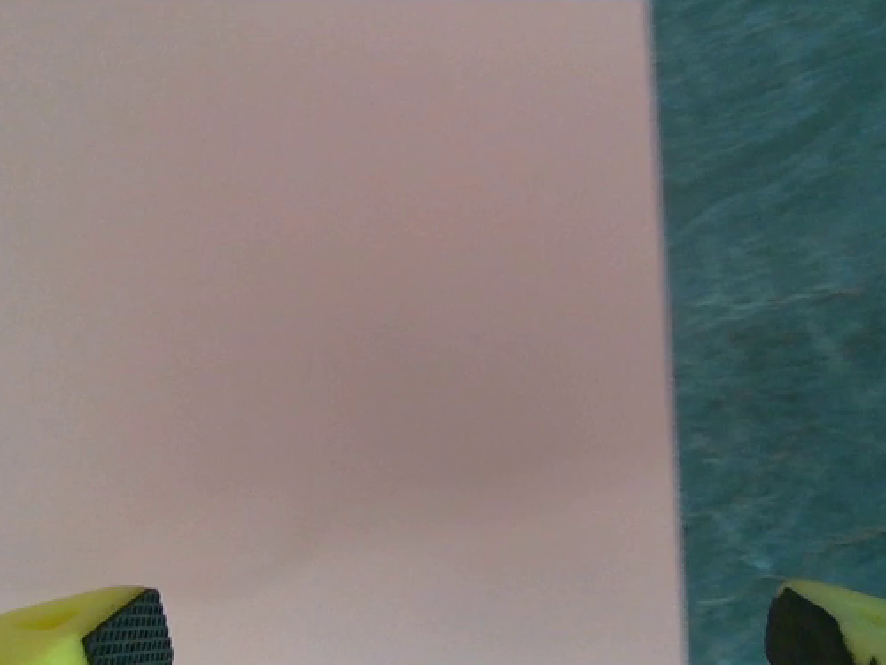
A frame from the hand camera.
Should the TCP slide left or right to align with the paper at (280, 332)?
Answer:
left
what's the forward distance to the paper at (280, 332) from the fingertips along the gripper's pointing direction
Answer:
~1.7 in
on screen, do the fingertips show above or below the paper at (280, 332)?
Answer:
below
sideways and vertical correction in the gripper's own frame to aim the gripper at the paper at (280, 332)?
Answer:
1.2 in to the left / 0.9 in up
